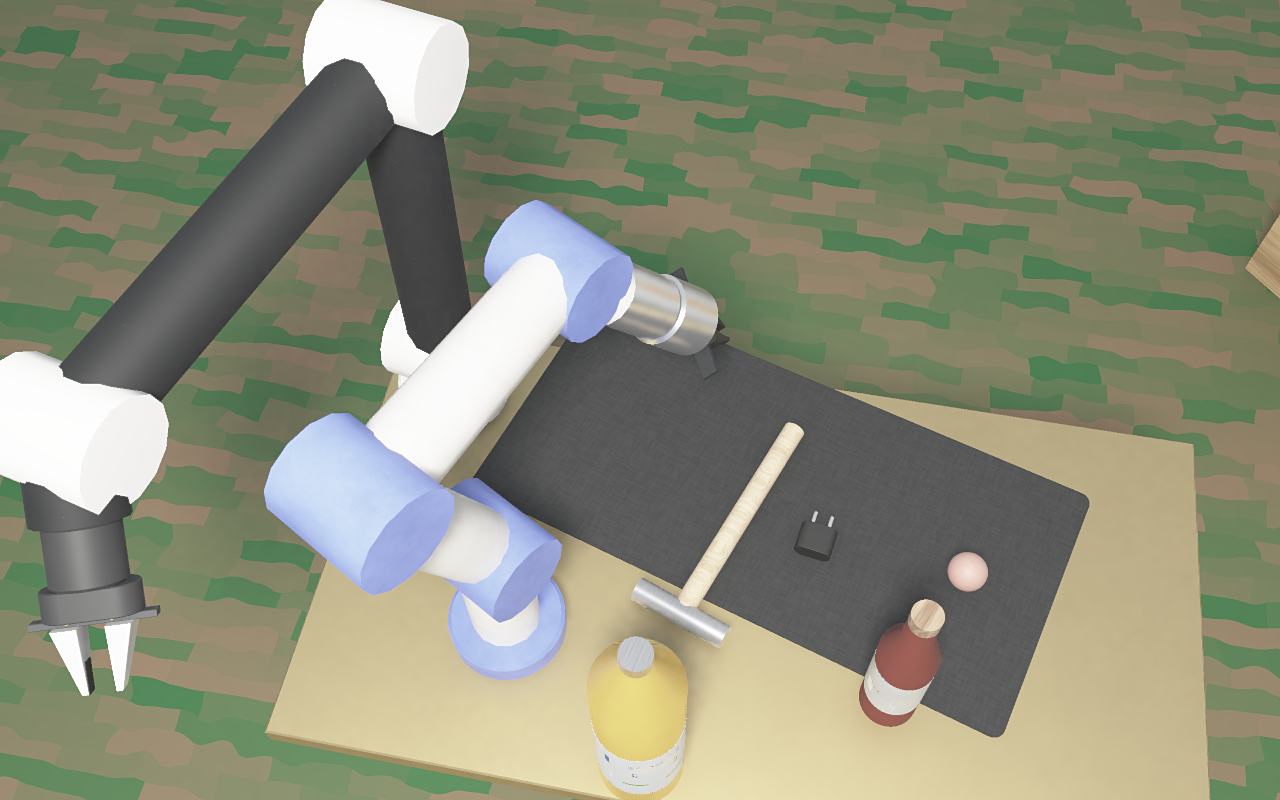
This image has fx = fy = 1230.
Q: Depth estimate for the ball @ (967, 571), please. I need it in m. Tell me briefly.
A: It's about 1.3 m away.
Q: Between the bottle @ (638, 718) and the hammer @ (719, 551), what's the distance? I need it in m. Tell me briefly.
A: The distance is about 0.4 m.
Q: What's the z-distance of the bottle @ (638, 718) from the camera? I need it in m. Tell me briefly.
A: The bottle @ (638, 718) sits about 1.0 m away.
